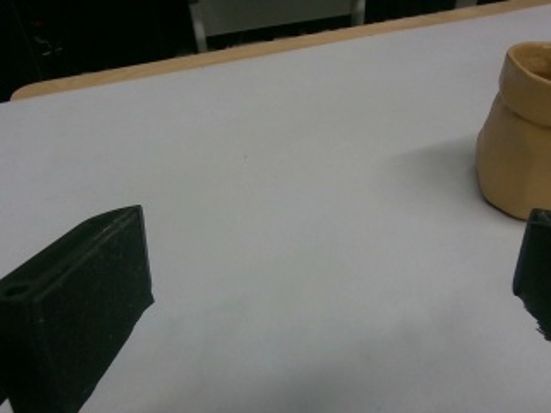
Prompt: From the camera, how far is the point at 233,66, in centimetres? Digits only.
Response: 39.5

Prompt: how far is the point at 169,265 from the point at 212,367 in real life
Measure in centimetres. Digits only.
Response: 6.4

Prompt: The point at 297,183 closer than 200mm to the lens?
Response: No

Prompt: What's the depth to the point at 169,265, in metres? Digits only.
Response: 0.202

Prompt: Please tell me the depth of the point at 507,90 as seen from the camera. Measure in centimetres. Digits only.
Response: 17.7

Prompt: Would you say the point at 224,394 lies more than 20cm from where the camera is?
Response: No

